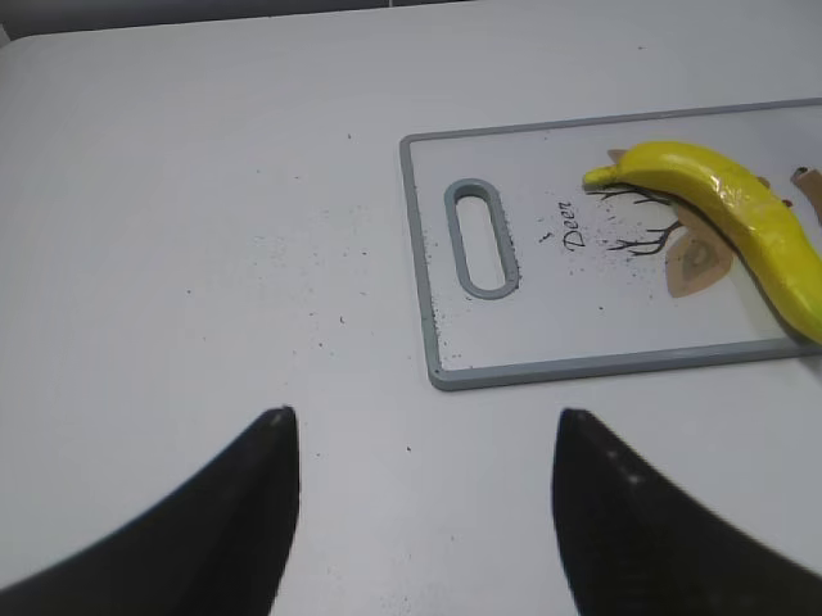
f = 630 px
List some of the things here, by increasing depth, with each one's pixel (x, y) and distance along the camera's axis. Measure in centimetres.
- yellow banana: [768, 236], 38.7 cm
- white cutting board: [579, 306], 39.4 cm

